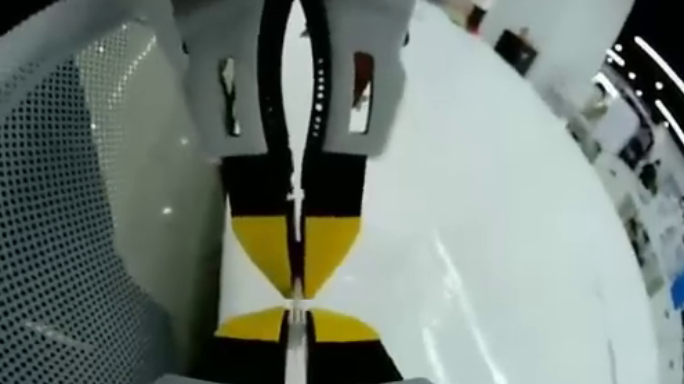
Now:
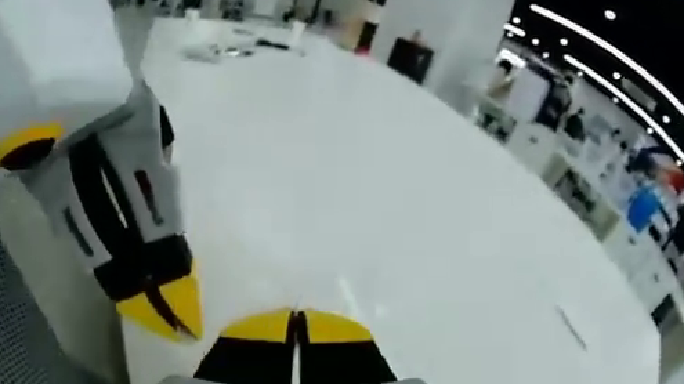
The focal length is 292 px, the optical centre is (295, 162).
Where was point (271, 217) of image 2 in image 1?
hidden
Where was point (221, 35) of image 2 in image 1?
out of view
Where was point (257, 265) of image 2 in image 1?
hidden
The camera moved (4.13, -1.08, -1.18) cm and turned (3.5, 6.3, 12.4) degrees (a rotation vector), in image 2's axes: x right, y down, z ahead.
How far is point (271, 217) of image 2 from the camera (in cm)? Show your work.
Same point in image 1: hidden, so can't triangulate
Depth by eye: about 26.5 cm
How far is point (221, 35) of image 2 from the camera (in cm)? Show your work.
Same point in image 1: out of view, so can't triangulate
Depth by eye: about 62.4 cm
